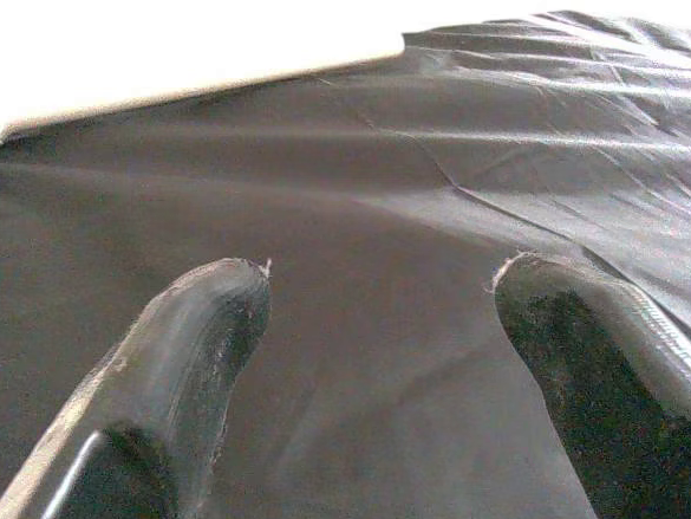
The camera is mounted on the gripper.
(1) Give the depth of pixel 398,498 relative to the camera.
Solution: Pixel 398,498 sits about 0.175 m away.
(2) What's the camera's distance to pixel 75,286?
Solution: Estimated at 0.257 m.
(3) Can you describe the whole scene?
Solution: Two dark, worn gripper fingers reach in from the bottom of the photo, with nothing held between them. Beneath them is a dark, slightly shiny sheet with creases and wrinkles, mostly toward the right. A bright white or cream object with a rounded corner lies at the upper left.
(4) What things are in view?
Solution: Two dark gripper fingers, a dark wrinkled sheet and part of a pale object with a rounded corner.
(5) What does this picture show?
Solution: It shows a gripper's two open fingers over a dark, creased covering, with part of a pale object at the upper left.
